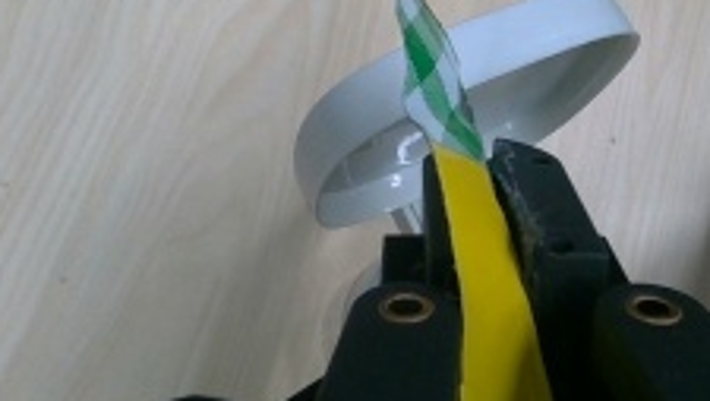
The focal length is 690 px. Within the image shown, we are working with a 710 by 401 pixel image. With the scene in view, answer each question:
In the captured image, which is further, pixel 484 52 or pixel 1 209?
pixel 1 209

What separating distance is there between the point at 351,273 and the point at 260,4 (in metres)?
0.126

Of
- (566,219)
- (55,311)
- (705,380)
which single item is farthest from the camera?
(55,311)

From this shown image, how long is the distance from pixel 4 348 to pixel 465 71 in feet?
0.783

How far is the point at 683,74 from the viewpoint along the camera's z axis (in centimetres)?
32.4

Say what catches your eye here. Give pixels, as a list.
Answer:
- white bowl (515, 77)

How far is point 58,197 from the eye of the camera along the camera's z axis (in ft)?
0.930

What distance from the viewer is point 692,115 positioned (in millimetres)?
319

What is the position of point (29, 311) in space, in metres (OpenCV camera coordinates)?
(-0.121, 0.041, 0.274)

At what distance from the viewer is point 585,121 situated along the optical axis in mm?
312

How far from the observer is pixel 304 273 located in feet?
0.939

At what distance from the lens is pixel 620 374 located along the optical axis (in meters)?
0.066

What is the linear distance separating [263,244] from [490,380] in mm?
219

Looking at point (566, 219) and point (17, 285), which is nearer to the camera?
point (566, 219)

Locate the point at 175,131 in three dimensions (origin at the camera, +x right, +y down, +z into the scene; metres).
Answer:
(-0.074, -0.029, 0.293)

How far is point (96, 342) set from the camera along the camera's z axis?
274 mm

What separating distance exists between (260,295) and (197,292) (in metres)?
0.024

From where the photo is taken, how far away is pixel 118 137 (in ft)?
0.953
